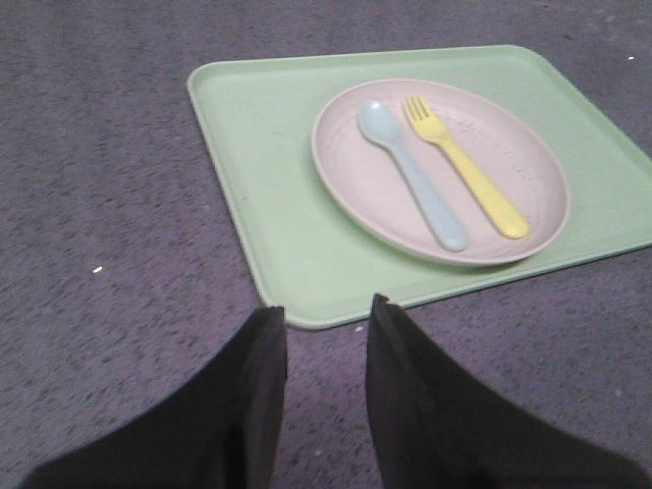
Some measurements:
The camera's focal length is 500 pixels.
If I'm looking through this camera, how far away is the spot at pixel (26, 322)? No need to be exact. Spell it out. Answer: twenty-eight centimetres
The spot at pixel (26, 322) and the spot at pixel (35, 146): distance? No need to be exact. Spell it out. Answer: fourteen centimetres
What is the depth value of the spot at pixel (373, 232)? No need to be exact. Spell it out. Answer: thirty-three centimetres
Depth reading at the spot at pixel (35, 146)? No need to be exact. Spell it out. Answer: thirty-six centimetres
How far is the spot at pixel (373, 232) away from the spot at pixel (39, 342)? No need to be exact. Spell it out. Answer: twenty centimetres
